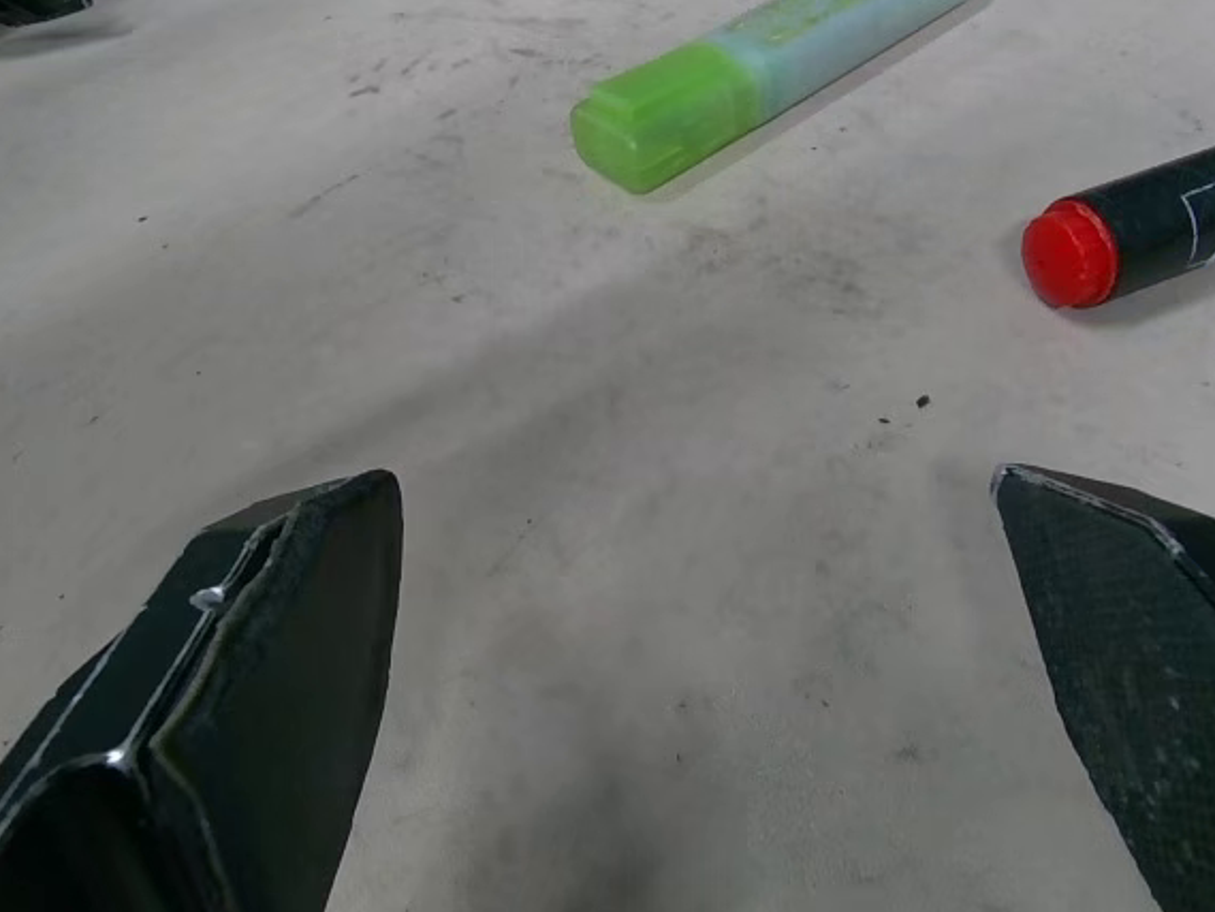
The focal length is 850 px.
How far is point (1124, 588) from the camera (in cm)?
7.7
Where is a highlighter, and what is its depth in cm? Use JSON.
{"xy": [780, 56], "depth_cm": 17.9}
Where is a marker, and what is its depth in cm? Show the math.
Position in the image: (1166, 216)
Edge pixels: (1150, 170), (1185, 271)
Size in pixels = sqrt((1185 - 1150)^2 + (271 - 170)^2) = 107 px
True size: about 1.7 cm
Distance from the camera = focal length * true size / size in pixels = 850 * 1.7 / 107 = 13.5 cm
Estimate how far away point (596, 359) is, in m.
0.145
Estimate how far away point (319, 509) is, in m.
0.080
